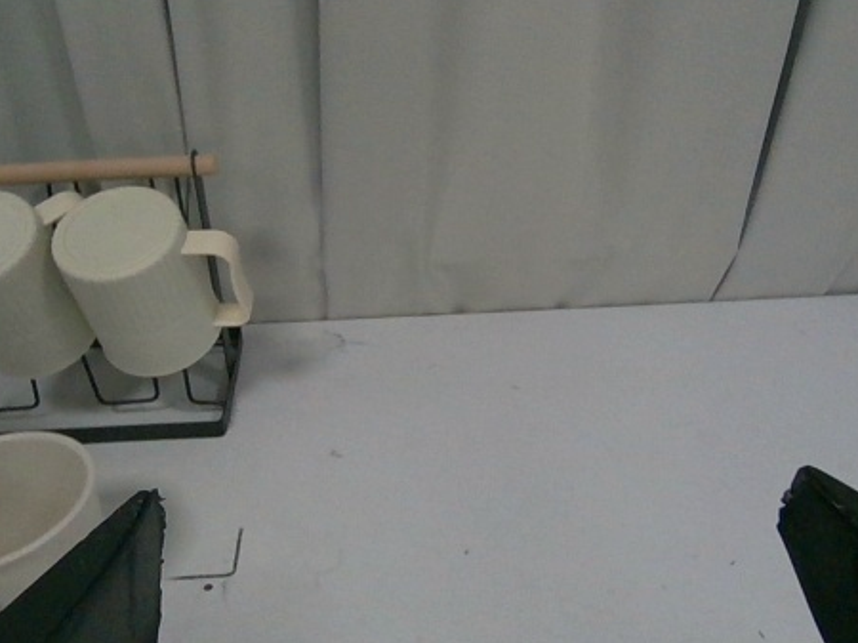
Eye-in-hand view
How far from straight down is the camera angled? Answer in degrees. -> 59 degrees
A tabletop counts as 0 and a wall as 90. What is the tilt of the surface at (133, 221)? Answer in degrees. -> 24 degrees
